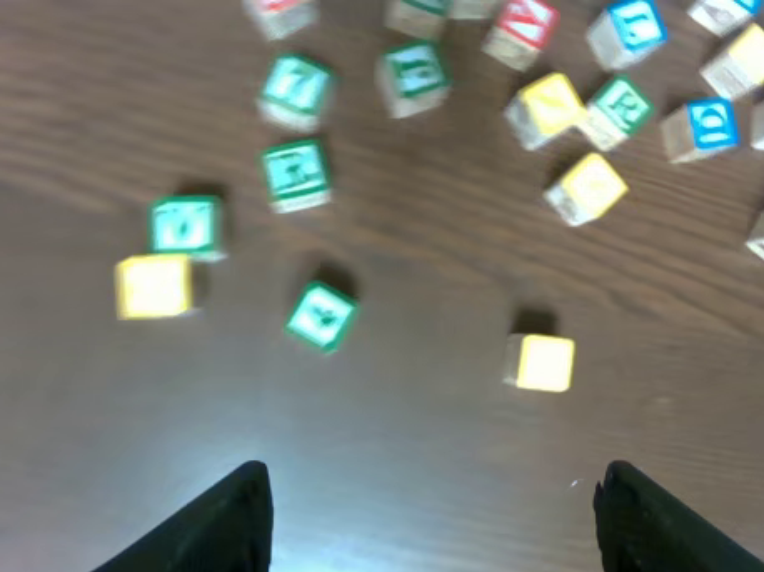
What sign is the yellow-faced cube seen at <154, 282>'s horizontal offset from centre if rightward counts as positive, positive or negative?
negative
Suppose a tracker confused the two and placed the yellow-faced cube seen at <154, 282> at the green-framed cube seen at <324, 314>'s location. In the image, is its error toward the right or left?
right
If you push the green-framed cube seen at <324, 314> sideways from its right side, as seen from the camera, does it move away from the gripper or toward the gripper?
away from the gripper
